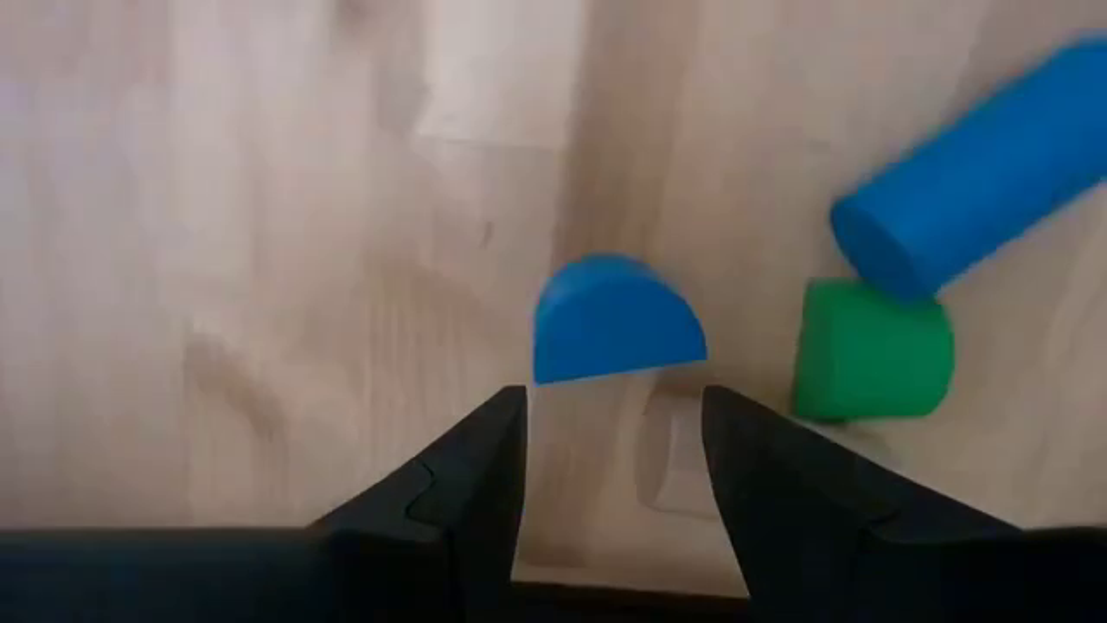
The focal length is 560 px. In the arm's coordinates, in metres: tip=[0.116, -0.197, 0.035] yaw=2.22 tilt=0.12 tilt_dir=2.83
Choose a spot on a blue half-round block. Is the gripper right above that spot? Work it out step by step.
Blue half-round block: pixel (616, 326)
Where the gripper would land: (597, 382)
Offset right in the picture ~ 0.004 m
Offset up in the picture ~ 0.013 m
Picture right, in the arm's axes = (cos(yaw), sin(yaw)) = (cos(2.22), sin(2.22)) = (-0.605, 0.797)
Picture up, in the arm's axes = (-sin(yaw), cos(yaw)) = (-0.797, -0.605)
Move = offset right * picture right + offset up * picture up = 0.004 * (-0.605, 0.797) + 0.013 * (-0.797, -0.605) = (-0.013, -0.005) m
New position = tip + move = (0.116, -0.197) + (-0.013, -0.005) = (0.103, -0.202) m
Length of the move = sqrt((-0.013)**2 + (-0.005)**2) = 0.014 m
Lined up (within 0.02 m)? 0.014 < 0.02, so yes
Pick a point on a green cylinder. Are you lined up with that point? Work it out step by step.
Green cylinder: pixel (874, 357)
Where the gripper would land: (597, 382)
Offset right in the picture ~ 0.070 m
Offset up in the picture ~ 0.001 m
Picture right, in the arm's axes = (cos(yaw), sin(yaw)) = (cos(2.22), sin(2.22)) = (-0.605, 0.797)
Picture up, in the arm's axes = (-sin(yaw), cos(yaw)) = (-0.797, -0.605)
Move = offset right * picture right + offset up * picture up = 0.070 * (-0.605, 0.797) + 0.001 * (-0.797, -0.605) = (-0.043, 0.055) m
New position = tip + move = (0.116, -0.197) + (-0.043, 0.055) = (0.073, -0.142) m
Length of the move = sqrt((-0.043)**2 + 0.055**2) = 0.070 m
Lined up (within 0.02 m)? 0.070 >= 0.02, so no
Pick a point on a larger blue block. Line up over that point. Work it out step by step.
Larger blue block: pixel (1016, 158)
Where the gripper would land: (597, 382)
Offset right in the picture ~ 0.088 m
Offset up in the picture ~ 0.048 m
Picture right, in the arm's axes = (cos(yaw), sin(yaw)) = (cos(2.22), sin(2.22)) = (-0.605, 0.797)
Picture up, in the arm's axes = (-sin(yaw), cos(yaw)) = (-0.797, -0.605)
Move = offset right * picture right + offset up * picture up = 0.088 * (-0.605, 0.797) + 0.048 * (-0.797, -0.605) = (-0.091, 0.041) m
New position = tip + move = (0.116, -0.197) + (-0.091, 0.041) = (0.025, -0.156) m
Length of the move = sqrt((-0.091)**2 + 0.041**2) = 0.100 m
Lined up already (within 0.02 m)? 0.100 >= 0.02, so no
